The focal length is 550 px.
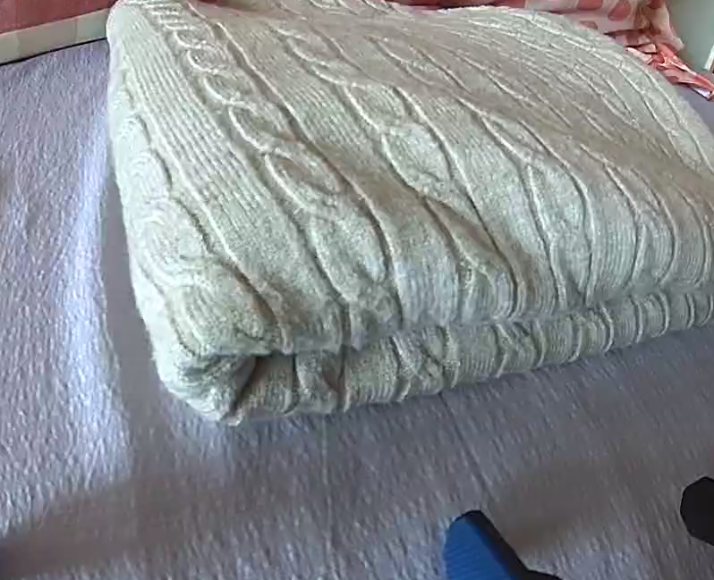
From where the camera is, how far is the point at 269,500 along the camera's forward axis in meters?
0.110

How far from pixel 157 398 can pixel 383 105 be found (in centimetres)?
8.7

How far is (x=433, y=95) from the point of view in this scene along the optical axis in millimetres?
131

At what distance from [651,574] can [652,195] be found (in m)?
0.095

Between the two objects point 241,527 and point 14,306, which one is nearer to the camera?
point 241,527

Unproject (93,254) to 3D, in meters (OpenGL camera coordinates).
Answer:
(-0.074, 0.012, -0.143)

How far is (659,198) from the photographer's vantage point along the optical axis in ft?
0.418

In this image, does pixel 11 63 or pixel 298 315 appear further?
pixel 11 63

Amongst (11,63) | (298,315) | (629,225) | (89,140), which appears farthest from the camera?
(11,63)

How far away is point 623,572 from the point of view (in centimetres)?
11.5

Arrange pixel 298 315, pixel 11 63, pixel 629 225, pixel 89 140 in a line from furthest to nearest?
pixel 11 63 → pixel 89 140 → pixel 629 225 → pixel 298 315

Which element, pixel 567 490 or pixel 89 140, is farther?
pixel 89 140

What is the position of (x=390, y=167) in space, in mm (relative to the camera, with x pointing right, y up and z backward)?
(8, 26, -117)

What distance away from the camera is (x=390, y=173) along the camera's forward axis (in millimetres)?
115

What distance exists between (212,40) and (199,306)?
0.088 m

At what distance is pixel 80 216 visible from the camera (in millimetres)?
157

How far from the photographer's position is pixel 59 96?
211 millimetres

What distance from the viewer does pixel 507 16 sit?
24.1 centimetres

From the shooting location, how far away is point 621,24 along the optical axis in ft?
1.368

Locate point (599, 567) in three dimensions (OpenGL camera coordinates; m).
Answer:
(0.065, -0.064, -0.115)

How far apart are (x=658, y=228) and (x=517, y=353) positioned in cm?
5.0

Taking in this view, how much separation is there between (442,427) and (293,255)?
0.198 ft

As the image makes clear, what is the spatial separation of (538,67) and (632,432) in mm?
128
